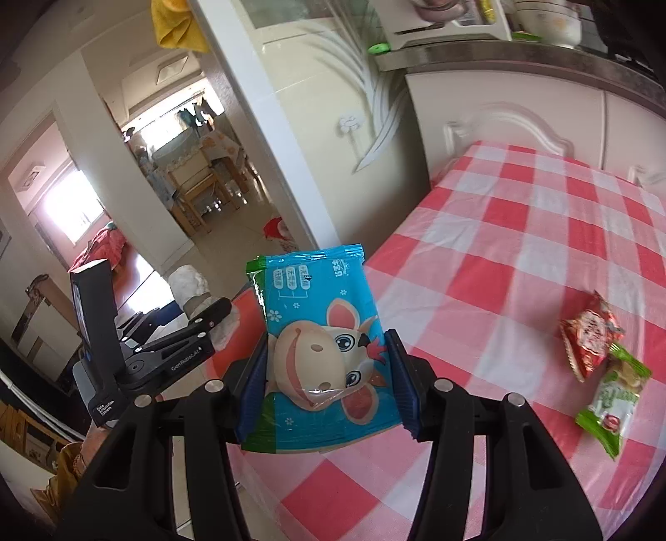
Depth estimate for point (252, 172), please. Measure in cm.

From the lens, point (252, 172) is about 263.3 cm away.

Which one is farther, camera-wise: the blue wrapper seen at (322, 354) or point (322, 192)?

Ranking the blue wrapper seen at (322, 354) and point (322, 192) by depth, the farther comes out as point (322, 192).

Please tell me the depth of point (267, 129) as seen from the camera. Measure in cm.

Measured from the camera, point (267, 129) is 33.3 cm away.

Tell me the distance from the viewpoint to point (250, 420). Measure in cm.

Along the camera's viewing axis, point (250, 420) is 7.4 cm out.

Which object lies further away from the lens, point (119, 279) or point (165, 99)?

Comparing point (165, 99) and point (119, 279), the more distant object is point (165, 99).

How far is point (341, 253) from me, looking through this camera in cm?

In this image, the depth of point (341, 253) is roughly 14.6 cm.

